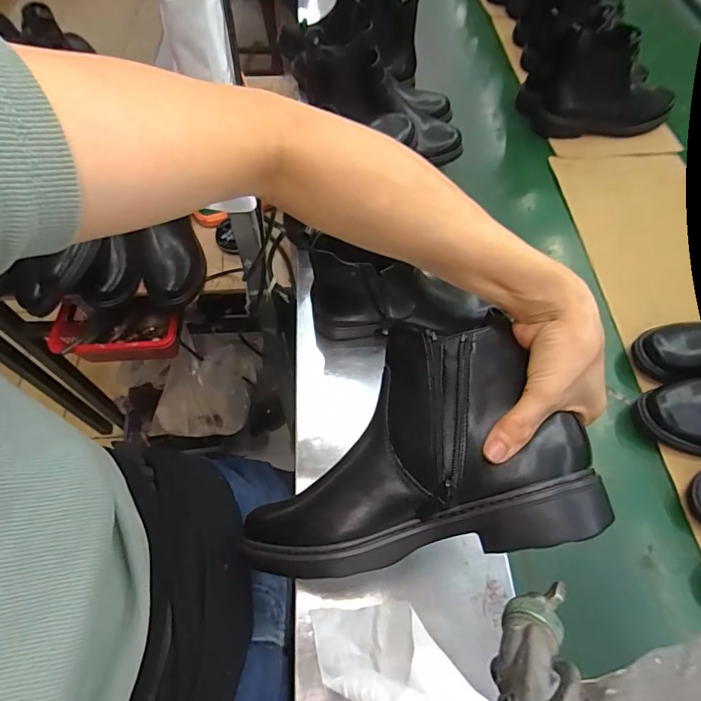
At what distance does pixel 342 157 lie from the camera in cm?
26.2

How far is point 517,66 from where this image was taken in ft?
3.37

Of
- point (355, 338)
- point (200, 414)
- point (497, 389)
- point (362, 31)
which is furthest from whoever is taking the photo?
point (200, 414)

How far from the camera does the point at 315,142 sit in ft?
0.85

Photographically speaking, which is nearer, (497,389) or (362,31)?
(497,389)

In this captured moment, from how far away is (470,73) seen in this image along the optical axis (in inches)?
44.38

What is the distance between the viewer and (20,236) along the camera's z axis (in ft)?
0.56

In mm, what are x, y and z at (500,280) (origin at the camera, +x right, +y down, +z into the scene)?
(98, -46, 298)

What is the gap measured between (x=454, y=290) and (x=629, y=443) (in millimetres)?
315

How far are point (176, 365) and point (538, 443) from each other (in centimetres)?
85.7

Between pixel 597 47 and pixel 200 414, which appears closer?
pixel 597 47

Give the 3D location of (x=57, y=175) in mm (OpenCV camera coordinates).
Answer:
(-110, -66, 171)

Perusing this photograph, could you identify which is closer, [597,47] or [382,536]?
[382,536]

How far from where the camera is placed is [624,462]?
57.9 cm

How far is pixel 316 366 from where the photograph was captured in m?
0.76

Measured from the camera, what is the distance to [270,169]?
0.26m

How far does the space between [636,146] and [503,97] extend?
0.32 metres

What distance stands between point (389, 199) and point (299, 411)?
1.780 feet

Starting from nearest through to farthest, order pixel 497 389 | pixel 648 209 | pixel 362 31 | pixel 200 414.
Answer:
pixel 497 389, pixel 362 31, pixel 648 209, pixel 200 414

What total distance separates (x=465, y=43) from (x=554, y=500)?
50.54 inches

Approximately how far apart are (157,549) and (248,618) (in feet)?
0.30

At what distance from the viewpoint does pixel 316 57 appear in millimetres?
716

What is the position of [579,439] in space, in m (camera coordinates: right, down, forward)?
(0.159, 0.062, 0.318)
